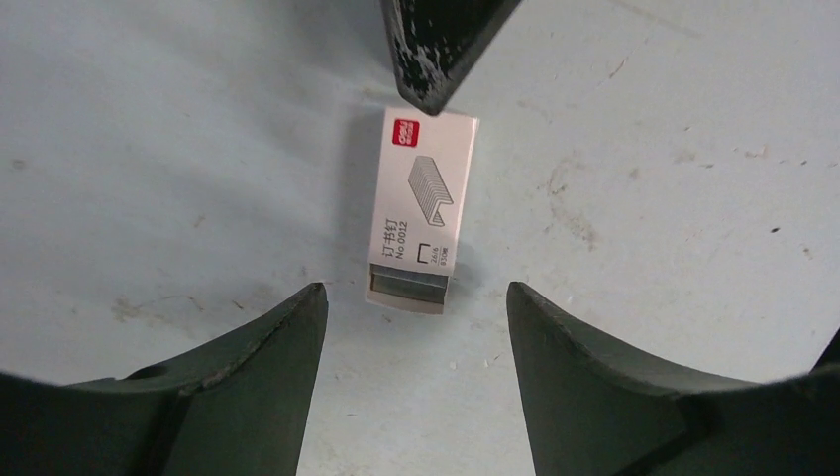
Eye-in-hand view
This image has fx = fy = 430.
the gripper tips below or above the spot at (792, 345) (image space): Above.
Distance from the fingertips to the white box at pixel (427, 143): 5.0 centimeters.
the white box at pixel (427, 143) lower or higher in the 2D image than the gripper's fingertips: Higher.
